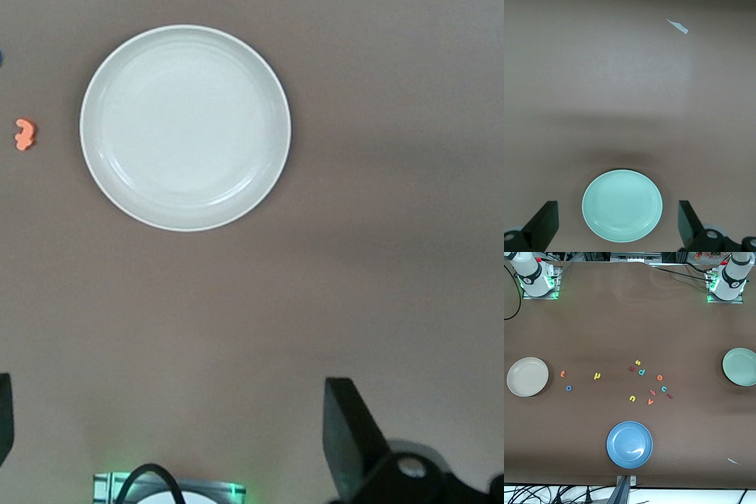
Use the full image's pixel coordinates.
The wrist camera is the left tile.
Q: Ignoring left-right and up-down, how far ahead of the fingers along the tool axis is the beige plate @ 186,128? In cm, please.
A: 37.0cm
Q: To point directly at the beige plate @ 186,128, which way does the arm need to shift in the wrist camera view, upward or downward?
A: up
